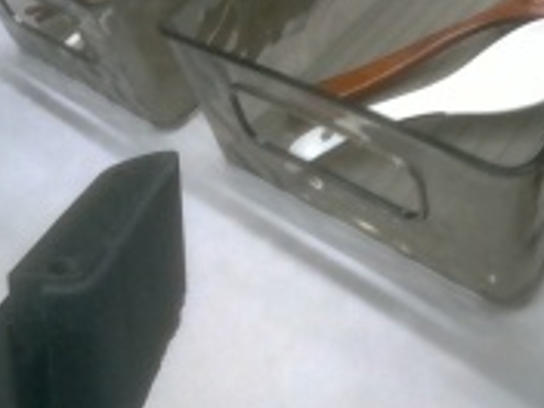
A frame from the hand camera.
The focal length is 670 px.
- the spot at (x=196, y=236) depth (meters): 0.285
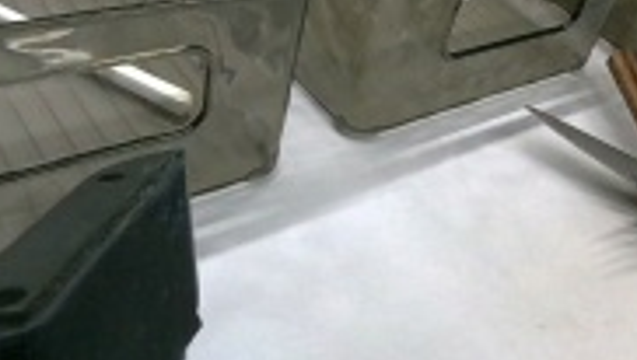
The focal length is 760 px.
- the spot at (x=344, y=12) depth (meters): 0.268
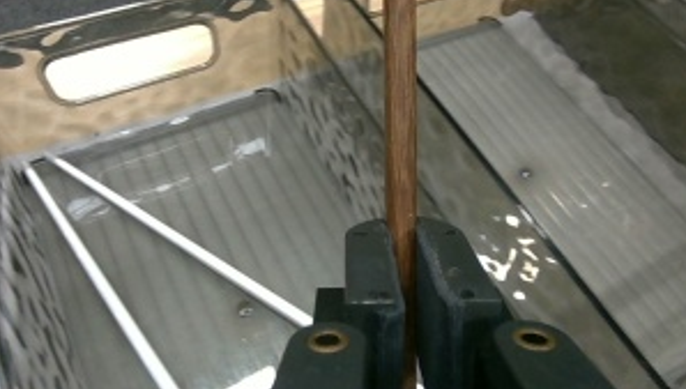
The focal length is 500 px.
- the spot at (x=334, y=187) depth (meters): 0.281
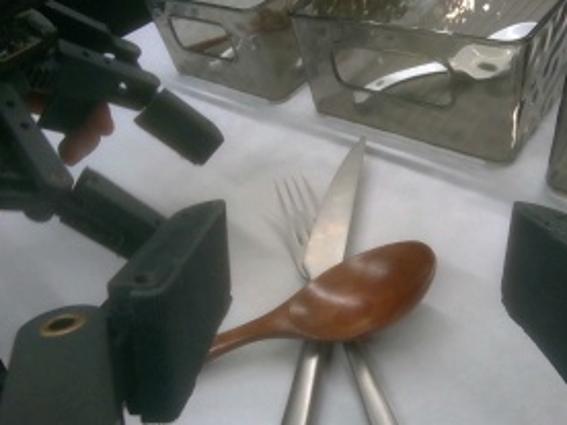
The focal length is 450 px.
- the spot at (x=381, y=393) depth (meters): 0.174
